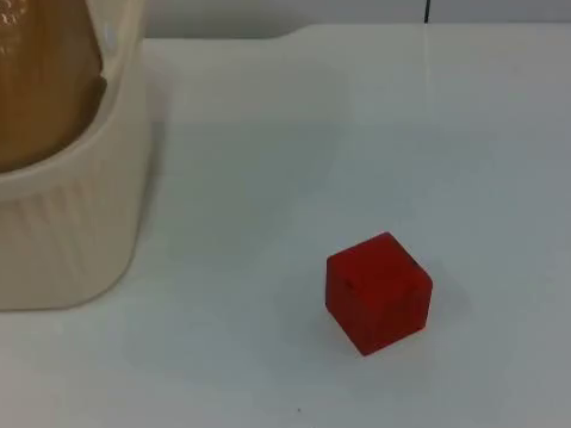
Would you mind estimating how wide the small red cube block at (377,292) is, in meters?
0.071 meters
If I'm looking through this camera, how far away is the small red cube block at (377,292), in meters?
0.447 meters from the camera.
